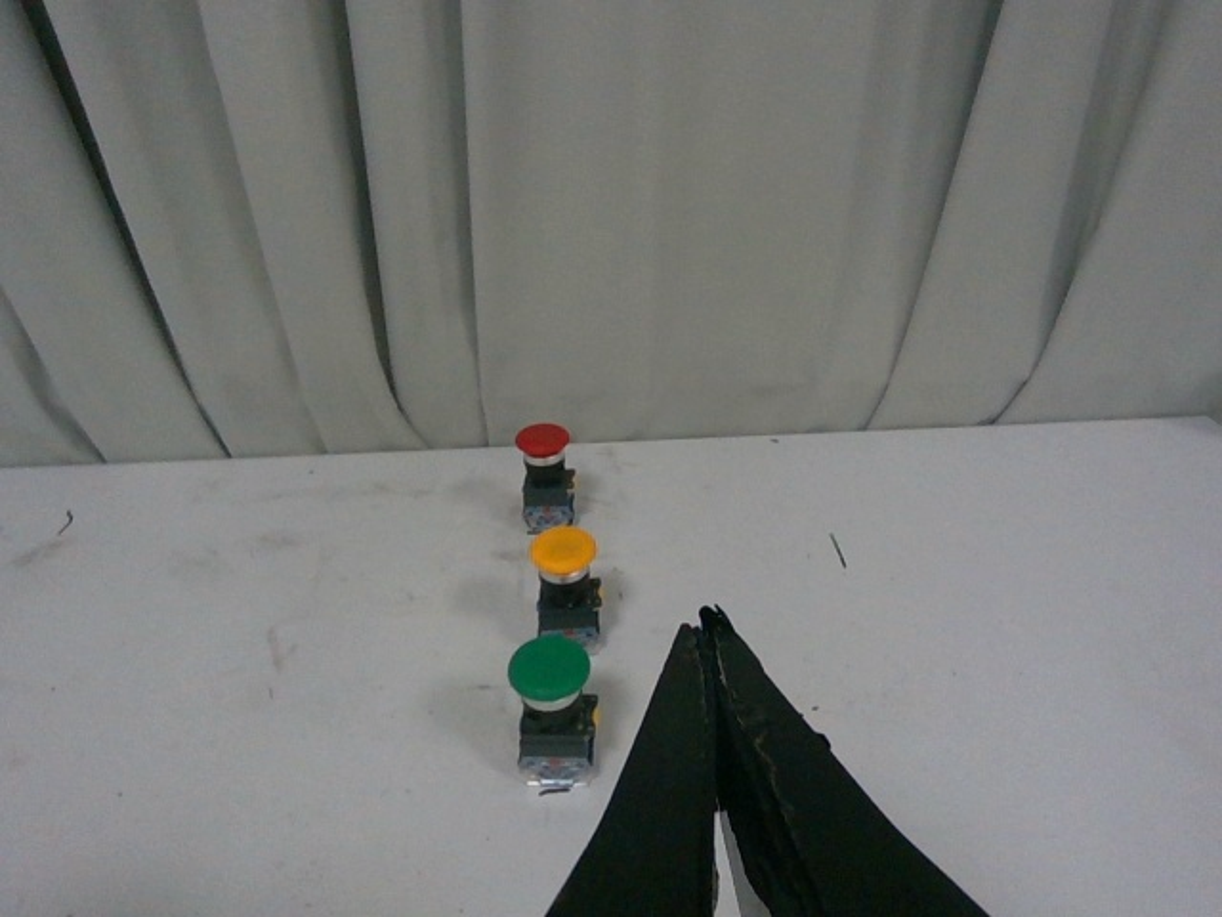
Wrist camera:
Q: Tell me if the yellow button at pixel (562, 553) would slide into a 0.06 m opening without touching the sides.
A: yes
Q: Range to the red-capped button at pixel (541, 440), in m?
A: 0.525 m
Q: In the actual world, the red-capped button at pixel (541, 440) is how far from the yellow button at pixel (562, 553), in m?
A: 0.125 m
